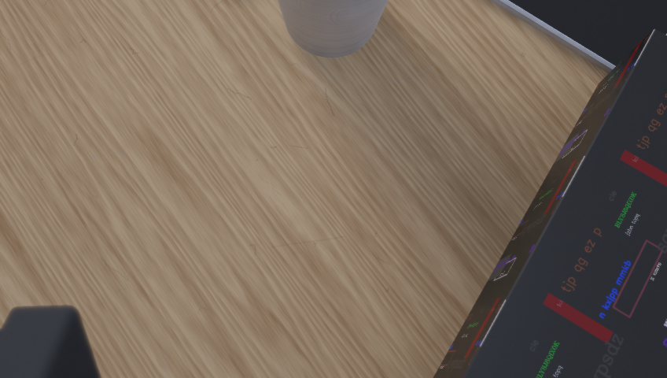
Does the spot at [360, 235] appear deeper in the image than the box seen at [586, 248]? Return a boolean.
True

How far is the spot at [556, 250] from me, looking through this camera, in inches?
11.1 inches

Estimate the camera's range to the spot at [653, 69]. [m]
0.306 metres

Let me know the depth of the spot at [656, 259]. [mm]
281 millimetres

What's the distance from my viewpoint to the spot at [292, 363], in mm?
325 millimetres

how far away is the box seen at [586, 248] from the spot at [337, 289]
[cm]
12.4 centimetres

